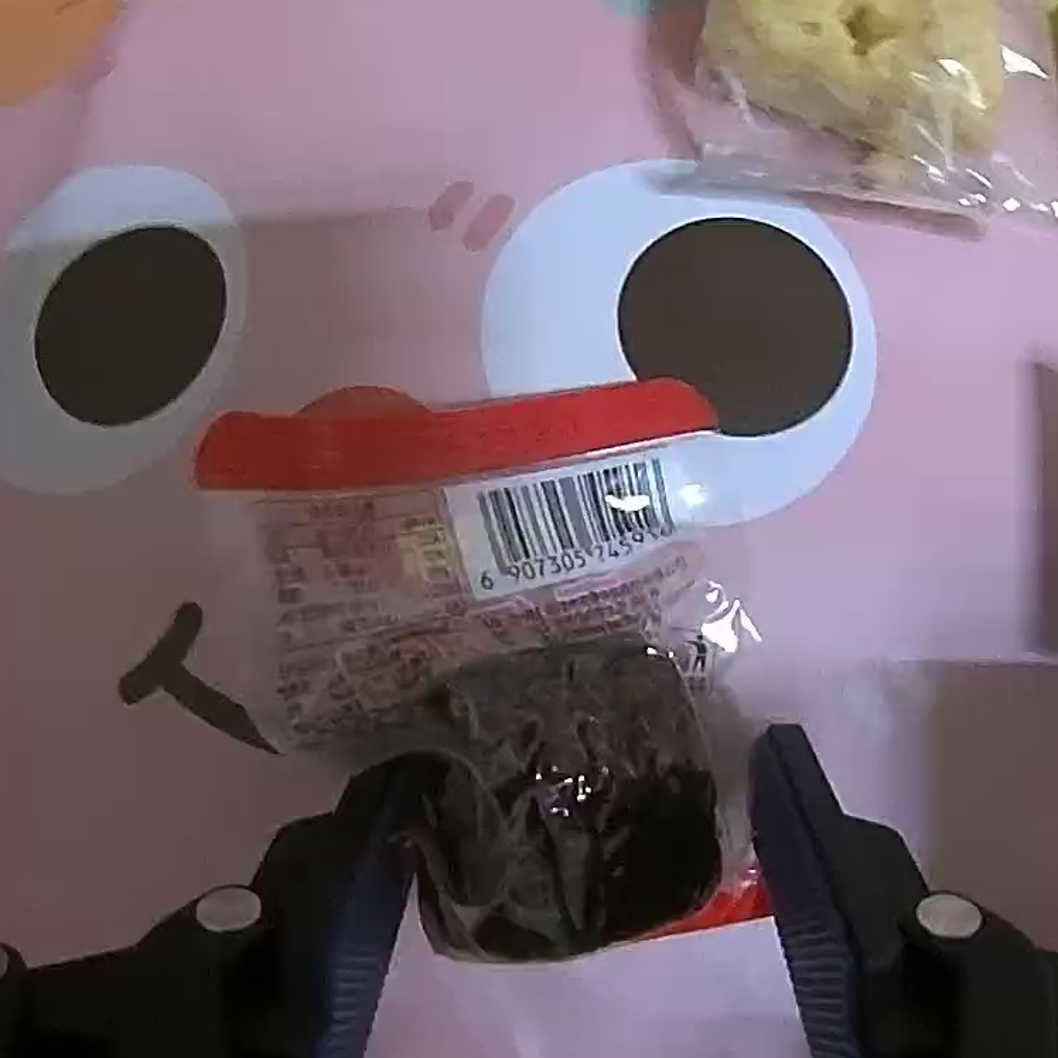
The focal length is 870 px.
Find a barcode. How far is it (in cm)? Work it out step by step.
Pixel: (573, 522)
Opposite edges: (566, 474), (587, 565)
Apparent span = sqrt((587 - 566)^2 + (565 - 474)^2) = 93 px
Physical span ≈ 1.4 cm
Distance from the camera = focal length * physical span / apparent span = 870 * 1.4 / 93 = 13.1 cm
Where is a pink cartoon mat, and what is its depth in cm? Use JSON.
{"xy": [371, 67], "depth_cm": 15.5}
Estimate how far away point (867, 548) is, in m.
0.139
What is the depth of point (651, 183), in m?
0.150
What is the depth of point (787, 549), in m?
0.139
